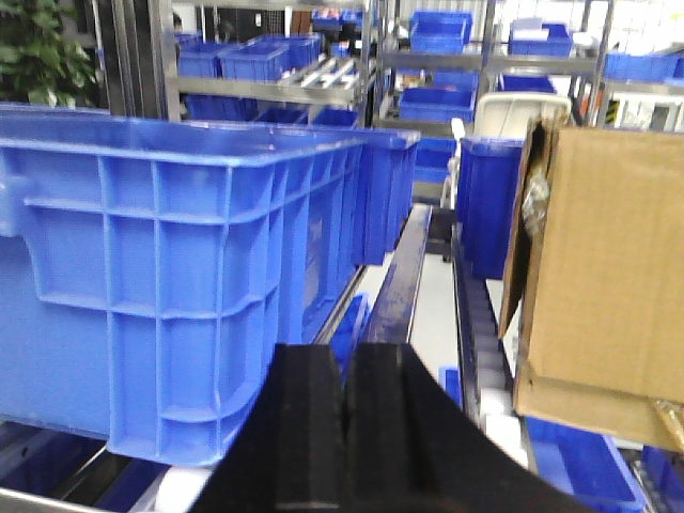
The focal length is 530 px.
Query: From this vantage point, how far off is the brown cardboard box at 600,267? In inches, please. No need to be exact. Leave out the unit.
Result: 13
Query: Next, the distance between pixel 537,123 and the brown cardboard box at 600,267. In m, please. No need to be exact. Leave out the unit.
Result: 0.10
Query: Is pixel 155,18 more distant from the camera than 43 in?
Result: No
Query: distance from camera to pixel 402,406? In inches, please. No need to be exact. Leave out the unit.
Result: 4
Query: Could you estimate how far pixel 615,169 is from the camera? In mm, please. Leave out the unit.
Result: 308
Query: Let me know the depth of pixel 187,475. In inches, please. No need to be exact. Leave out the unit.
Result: 11
